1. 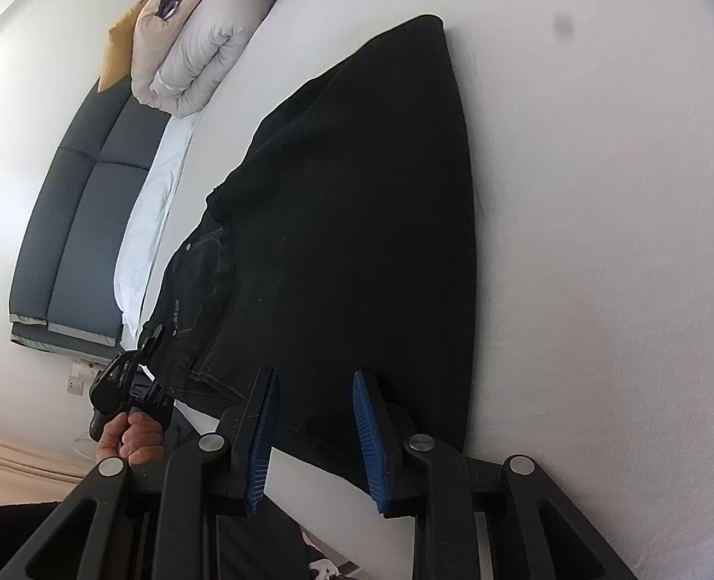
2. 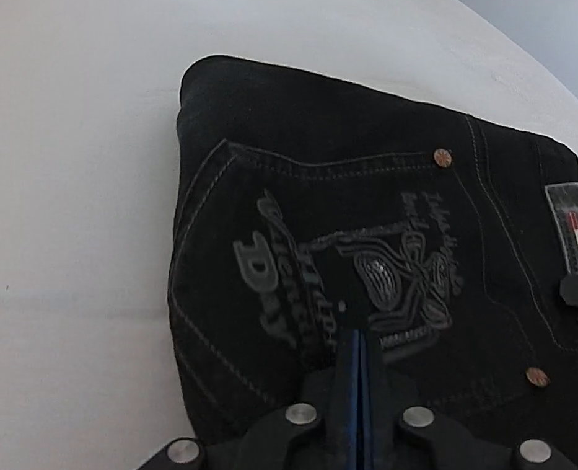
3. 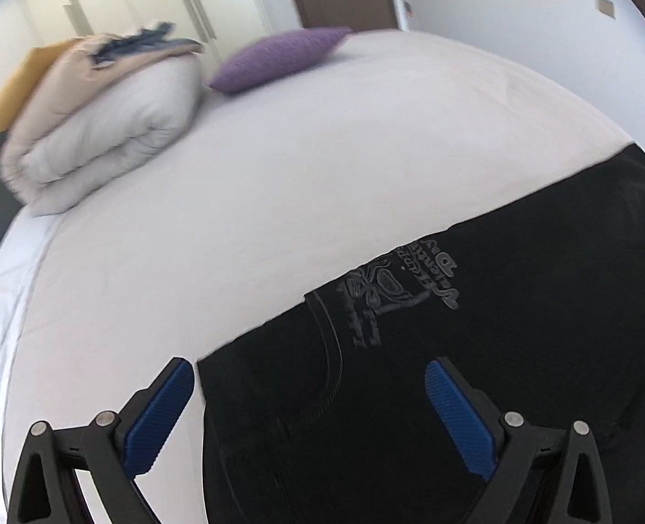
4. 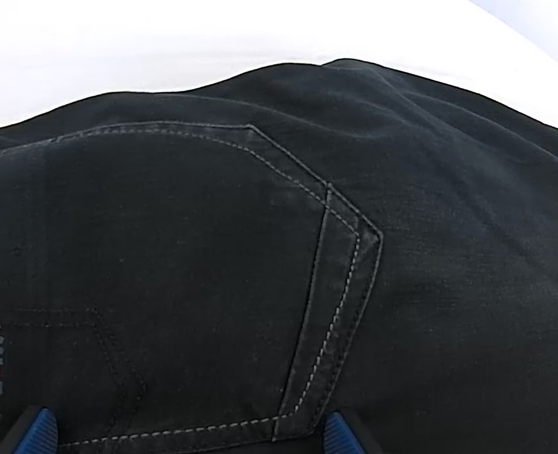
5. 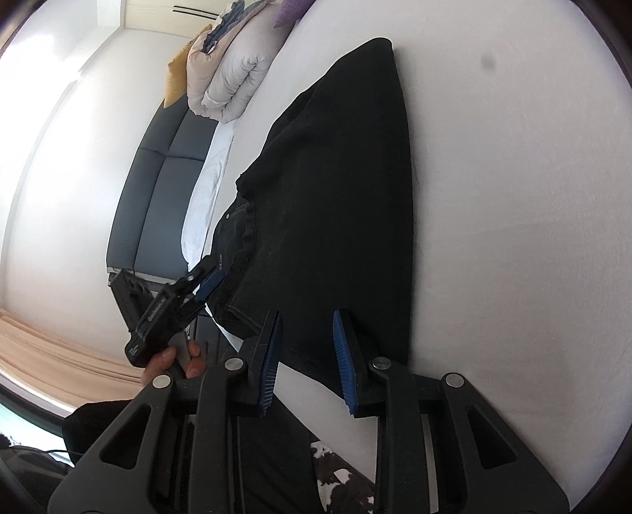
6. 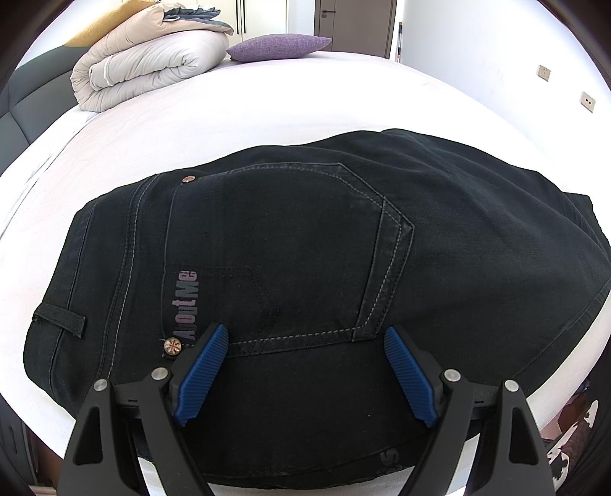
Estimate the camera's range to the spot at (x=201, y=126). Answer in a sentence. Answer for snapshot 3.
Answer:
Measured from the camera, the spot at (x=201, y=126) is 52.8 cm away.
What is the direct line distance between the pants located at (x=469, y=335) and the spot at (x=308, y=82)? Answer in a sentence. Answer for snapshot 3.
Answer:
The distance of the pants located at (x=469, y=335) from the spot at (x=308, y=82) is about 58.6 cm.
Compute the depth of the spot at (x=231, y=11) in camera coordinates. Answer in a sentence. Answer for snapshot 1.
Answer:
Measured from the camera, the spot at (x=231, y=11) is 67.3 cm away.
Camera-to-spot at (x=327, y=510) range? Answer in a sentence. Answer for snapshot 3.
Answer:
As far as I can tell, the spot at (x=327, y=510) is 12.5 cm from the camera.
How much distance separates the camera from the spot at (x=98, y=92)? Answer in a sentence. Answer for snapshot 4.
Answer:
The z-distance from the camera to the spot at (x=98, y=92) is 22.5 cm.
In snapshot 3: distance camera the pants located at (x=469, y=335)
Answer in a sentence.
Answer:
Relative to the camera, the pants located at (x=469, y=335) sit at a depth of 17.4 cm.
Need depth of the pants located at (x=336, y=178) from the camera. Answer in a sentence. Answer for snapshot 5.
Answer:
As far as I can tell, the pants located at (x=336, y=178) are 14.3 cm from the camera.
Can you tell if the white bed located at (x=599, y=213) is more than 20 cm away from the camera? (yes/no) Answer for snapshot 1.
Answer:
No.
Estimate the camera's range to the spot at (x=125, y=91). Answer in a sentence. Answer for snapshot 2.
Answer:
Looking through the camera, the spot at (x=125, y=91) is about 25.0 cm away.
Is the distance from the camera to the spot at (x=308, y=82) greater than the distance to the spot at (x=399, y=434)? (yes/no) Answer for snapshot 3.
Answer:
Yes.
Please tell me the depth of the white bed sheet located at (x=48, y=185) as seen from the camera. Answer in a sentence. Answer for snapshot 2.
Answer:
The camera sees the white bed sheet located at (x=48, y=185) at a depth of 18.4 cm.
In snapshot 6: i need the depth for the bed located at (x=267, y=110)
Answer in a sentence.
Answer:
The bed located at (x=267, y=110) lies at roughly 28.9 cm from the camera.
